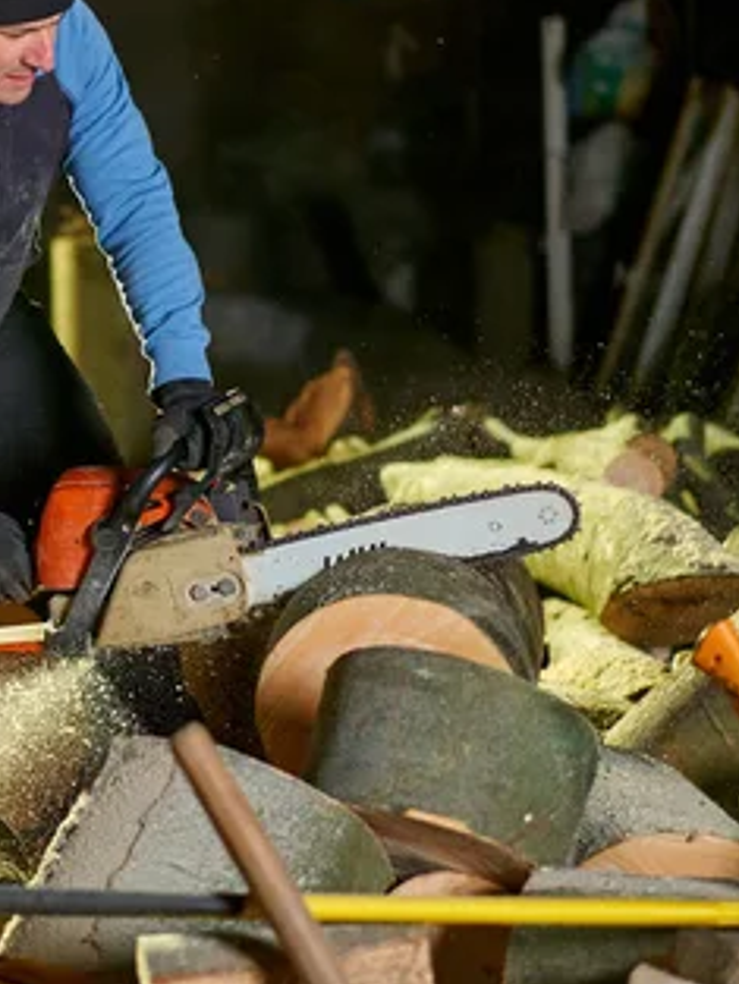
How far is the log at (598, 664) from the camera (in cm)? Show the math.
Opposite edges: (545, 600), (670, 679)
Physical size ≈ 33.4 cm
Size in pixels = √((670 − 545)² + (679 − 600)²) = 148 px
Focal length ≈ 2470 px
Depth = focal length × physical size ÷ size in pixels = 2470 × 33.4 ÷ 148 = 557.4 cm
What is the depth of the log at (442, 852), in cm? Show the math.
Opposite edges: (352, 807), (533, 869)
Physical size ≈ 28.7 cm
Size in pixels = √((533 − 352)² + (869 − 807)²) = 191 px
Depth = focal length × physical size ÷ size in pixels = 2470 × 28.7 ÷ 191 = 371.1 cm
